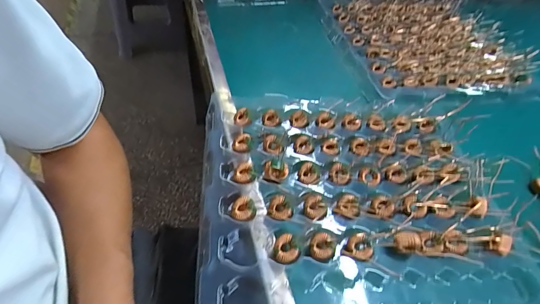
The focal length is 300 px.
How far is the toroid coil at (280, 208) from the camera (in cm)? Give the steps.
Edges: (279, 194), (279, 220)
Real size ≈ 2.3 cm
Size in pixels = 220 − 194 = 26 px
Depth = focal length × real size ÷ size in pixels = 300 × 2.3 ÷ 26 = 26.5 cm
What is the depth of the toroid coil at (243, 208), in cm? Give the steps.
Edges: (230, 209), (256, 209)
Real size ≈ 2.2 cm
Size in pixels = 256 − 230 = 26 px
Depth = focal length × real size ÷ size in pixels = 300 × 2.2 ÷ 26 = 25.4 cm
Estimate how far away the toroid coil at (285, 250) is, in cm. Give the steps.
Edges: (285, 232), (285, 264)
Real size ≈ 2.6 cm
Size in pixels = 264 − 232 = 32 px
Depth = focal length × real size ÷ size in pixels = 300 × 2.6 ÷ 32 = 24.4 cm
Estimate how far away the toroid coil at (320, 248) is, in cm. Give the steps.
Edges: (322, 231), (322, 262)
Real size ≈ 2.5 cm
Size in pixels = 262 − 231 = 31 px
Depth = focal length × real size ÷ size in pixels = 300 × 2.5 ÷ 31 = 24.2 cm
